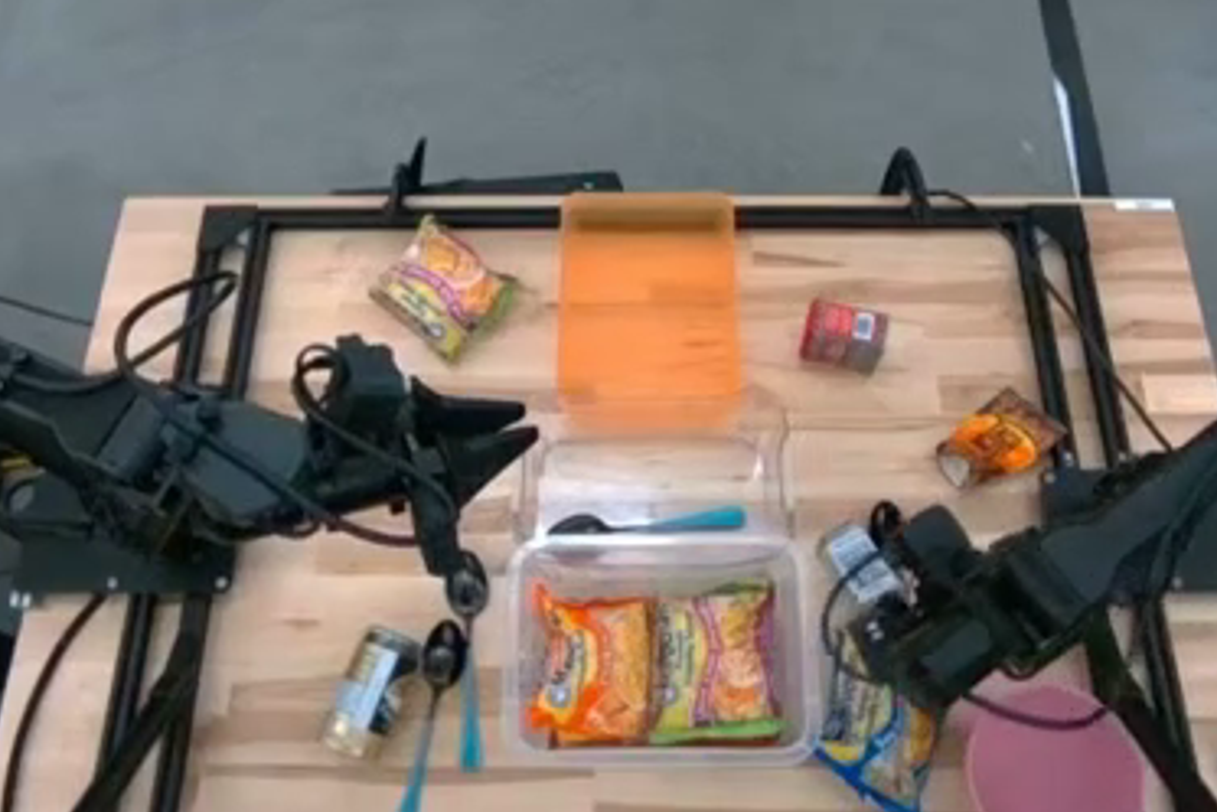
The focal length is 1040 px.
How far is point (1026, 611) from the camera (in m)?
0.719
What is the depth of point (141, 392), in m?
0.630
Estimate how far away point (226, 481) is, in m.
0.548
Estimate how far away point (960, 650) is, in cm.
73.9
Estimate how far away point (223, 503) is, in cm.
54.8
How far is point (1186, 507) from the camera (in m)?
0.675
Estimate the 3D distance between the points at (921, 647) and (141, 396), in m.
0.556
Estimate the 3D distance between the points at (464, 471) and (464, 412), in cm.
4.4
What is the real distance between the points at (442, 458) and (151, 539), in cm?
39.9
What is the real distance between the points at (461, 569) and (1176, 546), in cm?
63.4
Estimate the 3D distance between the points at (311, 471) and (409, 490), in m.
0.065
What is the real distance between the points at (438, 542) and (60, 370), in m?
0.265
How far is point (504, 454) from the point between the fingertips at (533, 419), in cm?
3.6
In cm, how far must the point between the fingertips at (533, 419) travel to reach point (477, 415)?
3.7
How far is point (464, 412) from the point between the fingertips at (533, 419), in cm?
4.6
